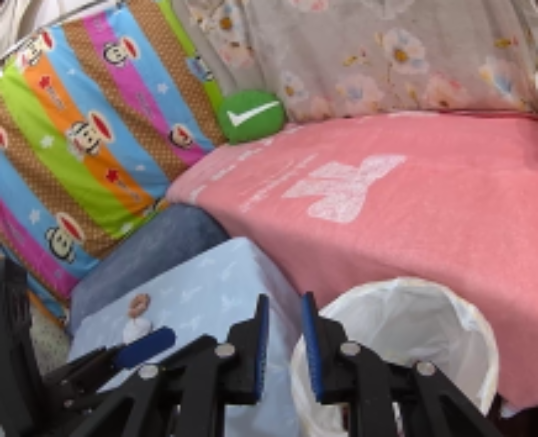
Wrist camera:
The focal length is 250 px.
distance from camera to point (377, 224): 370 mm
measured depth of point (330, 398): 61 mm
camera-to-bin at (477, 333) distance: 185 mm
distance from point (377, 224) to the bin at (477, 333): 230 mm
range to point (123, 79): 863 mm
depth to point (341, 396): 61 mm
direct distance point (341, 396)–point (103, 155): 1167 mm
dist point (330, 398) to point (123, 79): 1275 mm
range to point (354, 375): 63 mm
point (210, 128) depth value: 1253 mm
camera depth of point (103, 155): 888 mm
